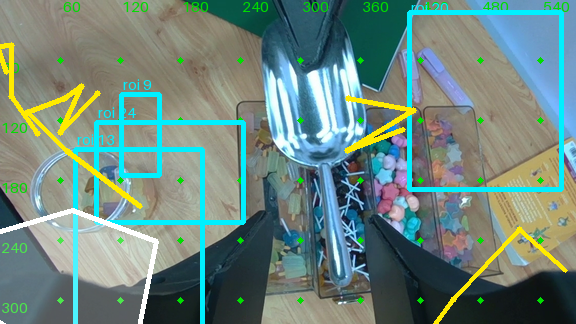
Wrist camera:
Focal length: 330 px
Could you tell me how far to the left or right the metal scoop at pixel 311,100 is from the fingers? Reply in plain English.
4 mm to the left, roughly.
